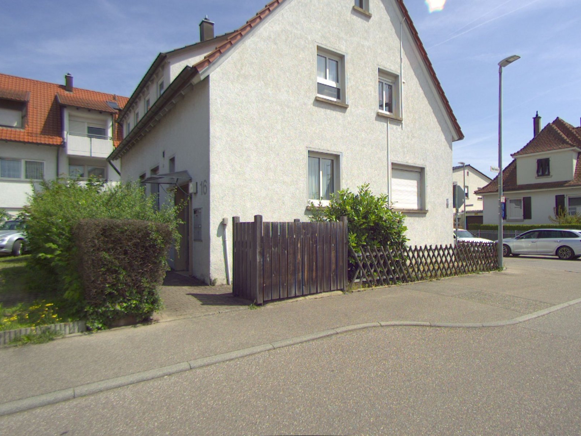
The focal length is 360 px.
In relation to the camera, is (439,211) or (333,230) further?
(439,211)

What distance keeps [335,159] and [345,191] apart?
0.88m

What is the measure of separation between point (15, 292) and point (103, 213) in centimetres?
348

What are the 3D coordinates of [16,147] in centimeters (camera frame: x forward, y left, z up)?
(2184, 1602, 398)

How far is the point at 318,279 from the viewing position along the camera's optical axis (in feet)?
22.5

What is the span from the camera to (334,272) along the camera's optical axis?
7.14 metres

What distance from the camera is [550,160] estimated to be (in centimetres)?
2587

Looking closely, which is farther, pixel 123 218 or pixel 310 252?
pixel 310 252

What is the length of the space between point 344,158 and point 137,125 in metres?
6.56

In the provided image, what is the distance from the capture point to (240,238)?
6538mm

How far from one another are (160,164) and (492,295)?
9.23 m

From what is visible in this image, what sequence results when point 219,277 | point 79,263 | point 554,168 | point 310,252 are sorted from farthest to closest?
point 554,168
point 219,277
point 310,252
point 79,263

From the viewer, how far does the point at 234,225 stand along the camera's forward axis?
267 inches

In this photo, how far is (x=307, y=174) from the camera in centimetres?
944

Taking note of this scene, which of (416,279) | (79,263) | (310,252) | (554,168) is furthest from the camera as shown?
(554,168)

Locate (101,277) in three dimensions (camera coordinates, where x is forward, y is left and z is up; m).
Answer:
(4.76, 2.45, -0.74)

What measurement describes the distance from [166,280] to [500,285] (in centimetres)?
742

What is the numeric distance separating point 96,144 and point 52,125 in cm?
333

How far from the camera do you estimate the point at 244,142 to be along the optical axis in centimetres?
811

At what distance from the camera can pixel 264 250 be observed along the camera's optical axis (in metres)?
6.17

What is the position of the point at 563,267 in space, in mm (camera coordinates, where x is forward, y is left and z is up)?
(11504, -9136, -1589)

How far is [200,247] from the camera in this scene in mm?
7959

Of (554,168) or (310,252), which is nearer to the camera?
(310,252)
